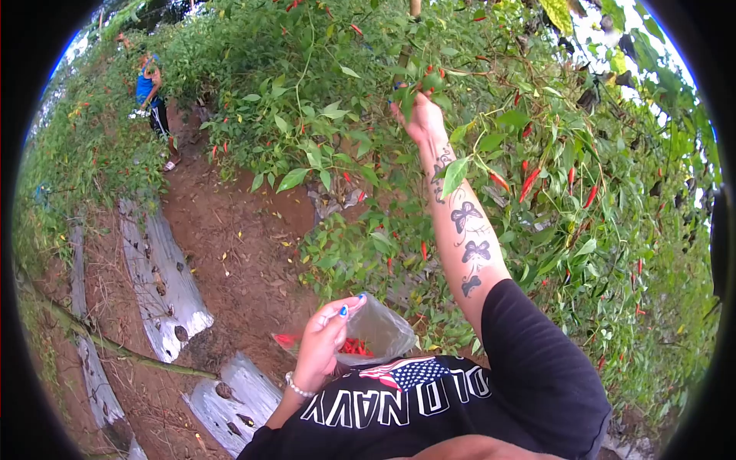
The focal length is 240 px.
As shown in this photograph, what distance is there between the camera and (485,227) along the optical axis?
11.60 inches

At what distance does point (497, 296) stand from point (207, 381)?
1.436 metres

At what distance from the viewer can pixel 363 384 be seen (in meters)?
0.257

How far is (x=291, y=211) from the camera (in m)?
1.709

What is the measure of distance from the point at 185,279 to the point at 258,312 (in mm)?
581

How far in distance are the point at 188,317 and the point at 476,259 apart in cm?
154.1

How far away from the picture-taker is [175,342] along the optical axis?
950 millimetres

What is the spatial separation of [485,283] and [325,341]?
0.220 meters

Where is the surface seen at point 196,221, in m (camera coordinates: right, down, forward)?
(-1.521, -0.175, 1.622)

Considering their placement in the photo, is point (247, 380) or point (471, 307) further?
point (247, 380)

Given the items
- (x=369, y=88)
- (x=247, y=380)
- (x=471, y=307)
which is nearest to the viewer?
(x=471, y=307)

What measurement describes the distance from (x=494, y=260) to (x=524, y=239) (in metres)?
0.236

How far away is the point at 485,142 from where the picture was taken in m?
0.214

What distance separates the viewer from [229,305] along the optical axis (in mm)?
1269

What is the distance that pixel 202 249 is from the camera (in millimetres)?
1463

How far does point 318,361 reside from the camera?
0.932 ft

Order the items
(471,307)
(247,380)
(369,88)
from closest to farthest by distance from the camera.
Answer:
1. (471,307)
2. (369,88)
3. (247,380)

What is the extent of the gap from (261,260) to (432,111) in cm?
154.5

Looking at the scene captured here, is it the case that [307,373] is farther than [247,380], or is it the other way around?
[247,380]

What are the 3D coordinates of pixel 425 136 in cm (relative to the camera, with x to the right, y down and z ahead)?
(8.7, -17.0, 34.6)

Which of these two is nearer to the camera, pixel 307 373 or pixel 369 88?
pixel 307 373

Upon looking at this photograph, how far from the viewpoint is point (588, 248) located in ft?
0.687

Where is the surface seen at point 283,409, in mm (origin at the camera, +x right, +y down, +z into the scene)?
(-136, 258, 275)
